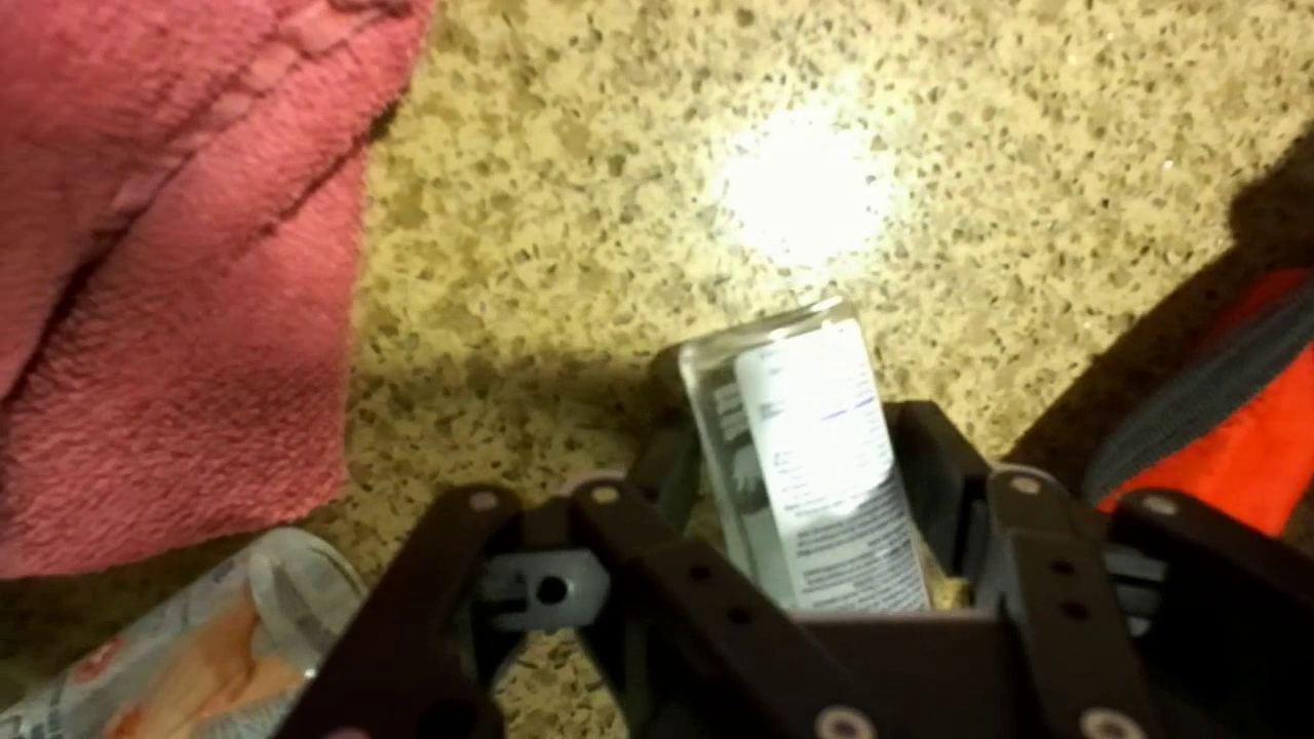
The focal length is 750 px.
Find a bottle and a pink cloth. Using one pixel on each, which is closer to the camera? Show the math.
Bottle: pixel (809, 496), depth ≈ 13.8 cm
Pink cloth: pixel (189, 106), depth ≈ 11.8 cm
Compare the depths: 11.8 < 13.8
Closer to the camera: pink cloth
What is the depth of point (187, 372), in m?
0.132
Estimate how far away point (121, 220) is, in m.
0.124
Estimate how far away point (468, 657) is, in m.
0.086
